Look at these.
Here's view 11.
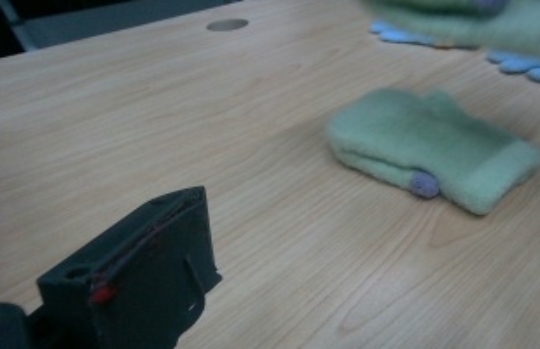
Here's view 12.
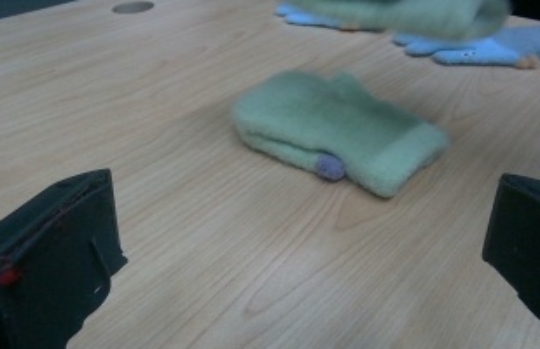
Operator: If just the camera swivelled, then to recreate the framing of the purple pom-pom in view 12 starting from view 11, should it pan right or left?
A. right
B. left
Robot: A
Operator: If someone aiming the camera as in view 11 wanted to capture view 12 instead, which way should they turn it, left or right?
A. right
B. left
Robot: A
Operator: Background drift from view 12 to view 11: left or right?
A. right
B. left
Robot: A
